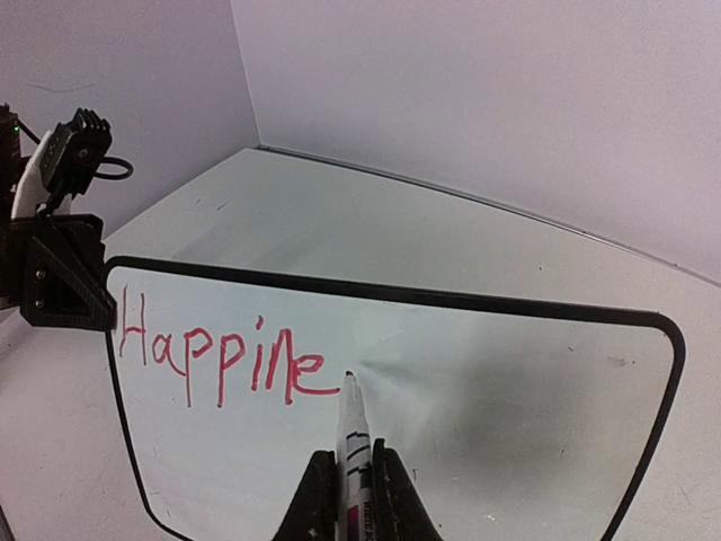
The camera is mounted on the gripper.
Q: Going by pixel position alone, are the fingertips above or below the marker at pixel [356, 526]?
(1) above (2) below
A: 1
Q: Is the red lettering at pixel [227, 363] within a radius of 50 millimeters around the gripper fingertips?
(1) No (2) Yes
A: 1
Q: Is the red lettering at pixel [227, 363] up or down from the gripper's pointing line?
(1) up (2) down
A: 2
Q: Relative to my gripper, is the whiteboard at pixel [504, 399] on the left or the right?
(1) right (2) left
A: 1
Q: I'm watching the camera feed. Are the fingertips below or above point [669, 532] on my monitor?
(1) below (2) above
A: 2
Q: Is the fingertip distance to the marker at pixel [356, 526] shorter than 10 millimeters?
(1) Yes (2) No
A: 2
